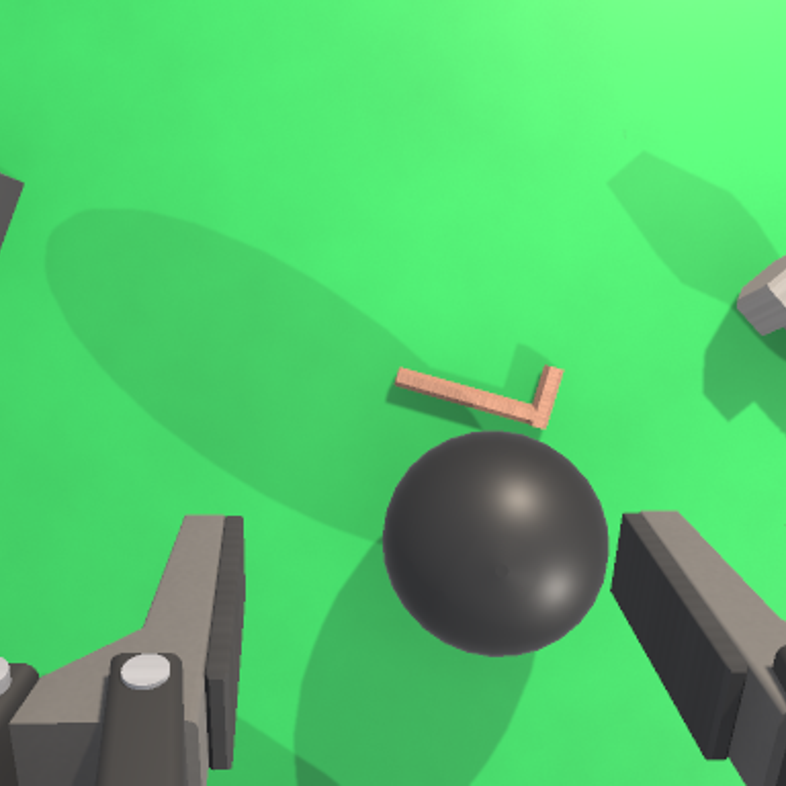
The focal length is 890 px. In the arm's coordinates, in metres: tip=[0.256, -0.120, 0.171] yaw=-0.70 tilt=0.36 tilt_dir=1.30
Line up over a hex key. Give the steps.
Hex key: pixel (490, 400)
Where the gripper would land: (431, 420)
Error right in the picture ≈ 0.018 m
Error up in the picture ≈ 0.008 m
Picture right, in the arm's axes = (cos(yaw), sin(yaw)) = (cos(-0.70), sin(-0.70)) = (0.765, -0.644)
Picture up, in the arm's axes = (-sin(yaw), cos(yaw)) = (0.644, 0.765)
Move = error right · picture right + error up · picture up = 0.018 · (0.765, -0.644) + 0.008 · (0.644, 0.765) = (0.019, -0.005) m
Goal = tip + move = (0.256, -0.120) + (0.019, -0.005) = (0.275, -0.125) m
Distance to move = √(0.019² + (-0.005)²) = 0.01965 m
Lined up already (within 0.02 m)? 0.01965 < 0.02, so yes
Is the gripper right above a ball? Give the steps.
Ball: pixel (496, 543)
Where the gripper would land: (431, 420)
Error right in the picture ≈ 0.017 m
Error up in the picture ≈ -0.026 m
Picture right, in the arm's axes = (cos(yaw), sin(yaw)) = (cos(-0.70), sin(-0.70)) = (0.765, -0.644)
Picture up, in the arm's axes = (-sin(yaw), cos(yaw)) = (0.644, 0.765)
Move = error right · picture right + error up · picture up = 0.017 · (0.765, -0.644) + (-0.026) · (0.644, 0.765) = (-0.004, -0.031) m
Goal = tip + move = (0.256, -0.120) + (-0.004, -0.031) = (0.252, -0.151) m
Distance to move = √((-0.004)² + (-0.031)²) = 0.031 m
Lined up (within 0.02 m)? 0.031 ≥ 0.02, so no
